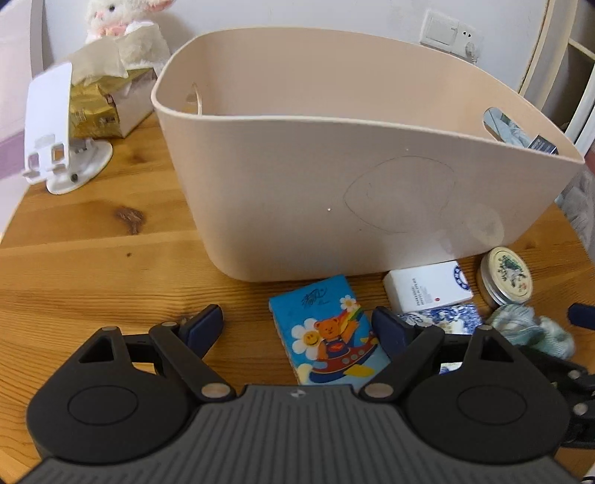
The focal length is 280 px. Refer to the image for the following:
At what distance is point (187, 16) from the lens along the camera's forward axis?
0.350 meters

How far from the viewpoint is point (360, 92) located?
0.261m

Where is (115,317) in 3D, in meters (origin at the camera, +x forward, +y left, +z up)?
(0.152, 0.122, -0.049)

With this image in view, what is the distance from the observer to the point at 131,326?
15.0 centimetres

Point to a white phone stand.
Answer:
(56, 130)

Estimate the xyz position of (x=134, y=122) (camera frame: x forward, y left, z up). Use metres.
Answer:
(0.289, 0.211, 0.157)

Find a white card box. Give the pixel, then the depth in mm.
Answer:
(428, 289), 166 mm

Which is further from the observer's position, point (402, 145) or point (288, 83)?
point (288, 83)

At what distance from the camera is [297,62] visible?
22.6 centimetres

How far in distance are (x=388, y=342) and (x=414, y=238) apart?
5.7 centimetres

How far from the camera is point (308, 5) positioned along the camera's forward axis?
1.229 feet

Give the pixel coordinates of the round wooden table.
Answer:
(93,268)

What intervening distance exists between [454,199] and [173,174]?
0.761 ft

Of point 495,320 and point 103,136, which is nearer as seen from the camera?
point 495,320

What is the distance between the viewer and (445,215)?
0.127m

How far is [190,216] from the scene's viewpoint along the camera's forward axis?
0.683 ft

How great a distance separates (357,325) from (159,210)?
177 mm

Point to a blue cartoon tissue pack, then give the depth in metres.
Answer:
(327, 335), 0.137 metres

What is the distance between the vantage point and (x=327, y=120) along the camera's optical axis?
7.6cm

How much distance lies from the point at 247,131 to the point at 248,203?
0.111ft

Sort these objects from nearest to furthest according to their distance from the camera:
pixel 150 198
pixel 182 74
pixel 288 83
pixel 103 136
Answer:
pixel 182 74 < pixel 150 198 < pixel 288 83 < pixel 103 136

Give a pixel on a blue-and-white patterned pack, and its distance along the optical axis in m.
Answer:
(446, 317), 0.147 m

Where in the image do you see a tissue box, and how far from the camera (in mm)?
(112, 101), 235 mm
